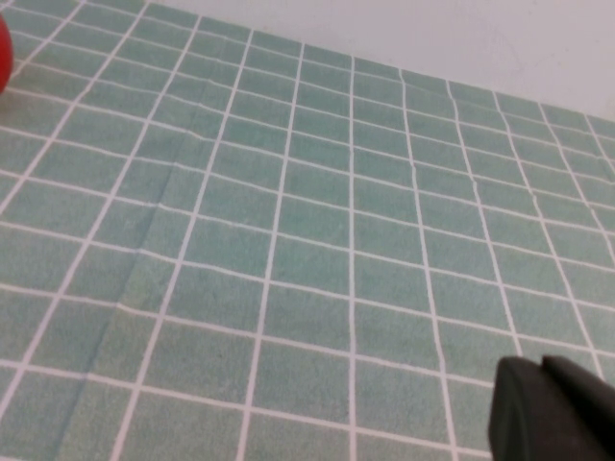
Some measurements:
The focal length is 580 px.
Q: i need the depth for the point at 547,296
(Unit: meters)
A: 0.374m.
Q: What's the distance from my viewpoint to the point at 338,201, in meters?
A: 0.393m.
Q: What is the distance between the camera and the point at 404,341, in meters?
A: 0.317m.
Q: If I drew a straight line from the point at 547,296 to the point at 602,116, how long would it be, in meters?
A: 0.304m.
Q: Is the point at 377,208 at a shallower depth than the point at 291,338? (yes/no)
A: No.
